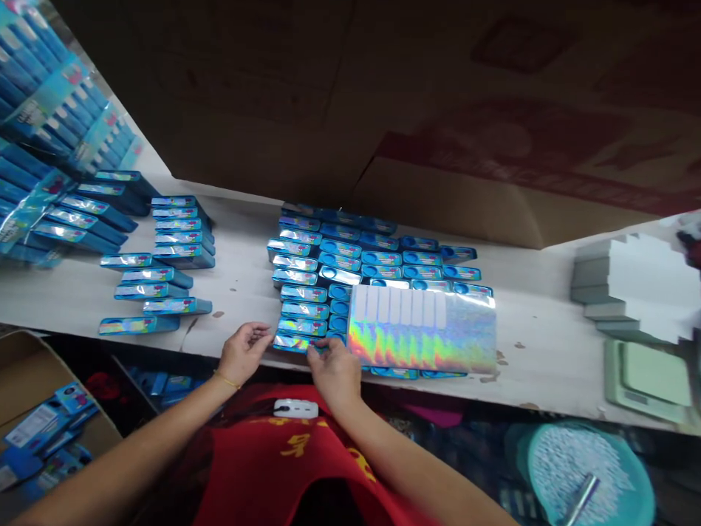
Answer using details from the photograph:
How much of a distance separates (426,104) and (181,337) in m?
0.613

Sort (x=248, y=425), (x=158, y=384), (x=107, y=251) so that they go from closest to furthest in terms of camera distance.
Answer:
(x=248, y=425) < (x=107, y=251) < (x=158, y=384)

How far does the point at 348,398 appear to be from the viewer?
28.6 cm

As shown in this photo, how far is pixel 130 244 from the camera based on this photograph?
1.346 ft

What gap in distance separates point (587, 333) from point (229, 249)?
35.10 inches

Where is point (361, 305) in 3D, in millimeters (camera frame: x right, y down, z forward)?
(13, 97, 405)

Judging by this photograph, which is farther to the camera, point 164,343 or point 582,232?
point 582,232

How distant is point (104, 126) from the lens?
36.8 centimetres

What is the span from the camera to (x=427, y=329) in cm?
42.5

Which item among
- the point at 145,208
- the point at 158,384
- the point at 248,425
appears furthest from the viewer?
the point at 158,384

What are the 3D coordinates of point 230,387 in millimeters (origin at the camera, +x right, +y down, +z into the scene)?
(-159, 218, 277)

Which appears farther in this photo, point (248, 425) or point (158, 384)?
point (158, 384)

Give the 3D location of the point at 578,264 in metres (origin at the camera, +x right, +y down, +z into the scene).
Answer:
(0.595, 0.007, 0.767)

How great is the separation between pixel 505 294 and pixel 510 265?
4.27 inches

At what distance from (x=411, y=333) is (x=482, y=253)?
0.393 metres

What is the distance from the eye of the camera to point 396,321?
41.5cm

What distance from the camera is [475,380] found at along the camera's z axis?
21.38 inches

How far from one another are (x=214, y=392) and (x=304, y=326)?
0.167 meters

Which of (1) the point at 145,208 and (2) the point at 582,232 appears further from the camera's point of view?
(2) the point at 582,232

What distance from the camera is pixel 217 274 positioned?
45.6cm

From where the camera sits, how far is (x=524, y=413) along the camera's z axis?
0.879m

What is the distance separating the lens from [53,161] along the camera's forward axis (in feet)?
0.964

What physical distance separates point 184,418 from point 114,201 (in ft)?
1.702
